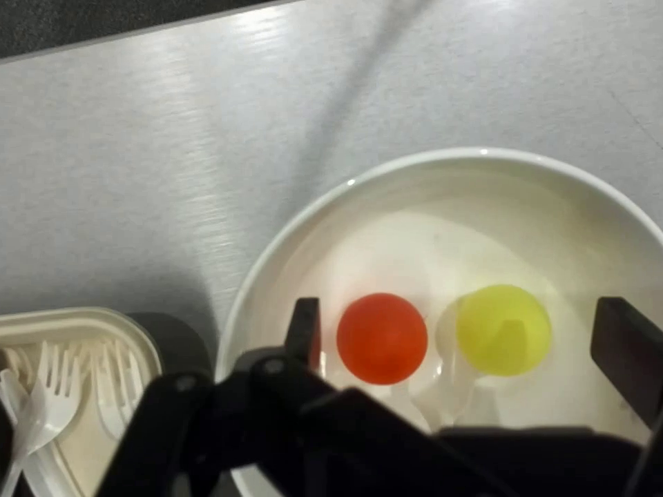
The white bowl at (485, 154) is the goal: which vertical direction on screen gets the yellow ball at (504, 330) there?
Answer:
up
Which way, left or right, should the red ball at (381, 339) be dragged across the image to reach the white bowl at (485, 154)?
Answer:
right
Determine if the red ball at (381, 339) sits right or left of the yellow ball at (504, 330) in the picture.
Answer:
left
Toward the white bowl at (485, 154), does the red ball at (381, 339) need to move up or down in the image?
Answer:
up
